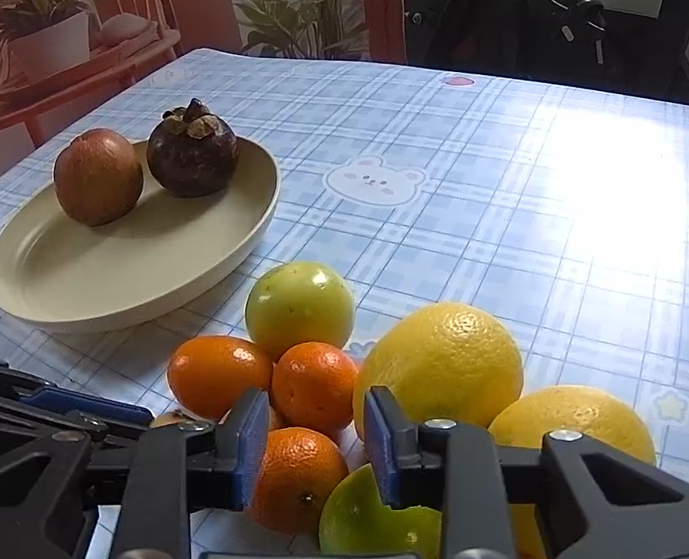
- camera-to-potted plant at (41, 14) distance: 29.4 in
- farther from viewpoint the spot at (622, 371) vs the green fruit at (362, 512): the spot at (622, 371)
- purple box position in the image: not in view
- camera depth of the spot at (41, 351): 11.3 in
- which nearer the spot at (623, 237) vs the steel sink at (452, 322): can't see any steel sink
